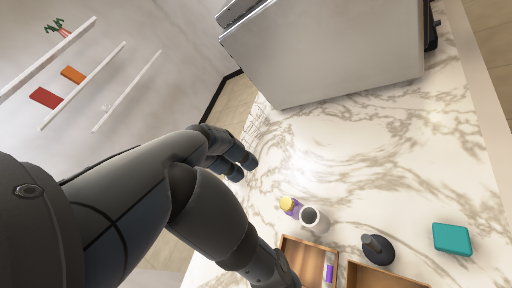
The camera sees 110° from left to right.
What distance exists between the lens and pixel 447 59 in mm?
555

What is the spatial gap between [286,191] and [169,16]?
4.106 m

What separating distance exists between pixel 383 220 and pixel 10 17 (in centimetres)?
380.9

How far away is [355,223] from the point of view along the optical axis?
0.475 meters

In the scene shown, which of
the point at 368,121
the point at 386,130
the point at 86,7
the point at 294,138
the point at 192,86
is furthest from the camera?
the point at 192,86

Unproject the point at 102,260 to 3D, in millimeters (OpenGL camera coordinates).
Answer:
(-35, -27, -41)

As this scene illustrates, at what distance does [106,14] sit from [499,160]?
4.086 meters

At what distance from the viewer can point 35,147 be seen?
2.097 meters

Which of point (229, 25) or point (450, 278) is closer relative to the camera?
point (450, 278)

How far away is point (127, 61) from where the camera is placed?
285.2cm

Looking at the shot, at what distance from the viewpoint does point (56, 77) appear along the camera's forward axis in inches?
89.09

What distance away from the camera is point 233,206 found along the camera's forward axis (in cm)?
7.7

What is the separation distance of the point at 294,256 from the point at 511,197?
467mm

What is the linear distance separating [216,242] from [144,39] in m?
3.965

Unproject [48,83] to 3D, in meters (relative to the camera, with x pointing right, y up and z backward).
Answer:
(-2.534, 0.739, -2.209)

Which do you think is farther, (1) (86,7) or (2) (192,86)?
(2) (192,86)

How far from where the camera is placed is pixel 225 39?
64.7 centimetres

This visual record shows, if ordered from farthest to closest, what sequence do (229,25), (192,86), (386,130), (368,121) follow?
(192,86), (229,25), (368,121), (386,130)

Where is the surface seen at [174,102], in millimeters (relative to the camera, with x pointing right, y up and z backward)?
(-1521, 774, -3375)

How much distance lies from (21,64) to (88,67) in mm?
585

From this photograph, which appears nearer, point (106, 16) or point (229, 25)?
point (229, 25)

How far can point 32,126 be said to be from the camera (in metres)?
2.092

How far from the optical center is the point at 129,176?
5.3 centimetres
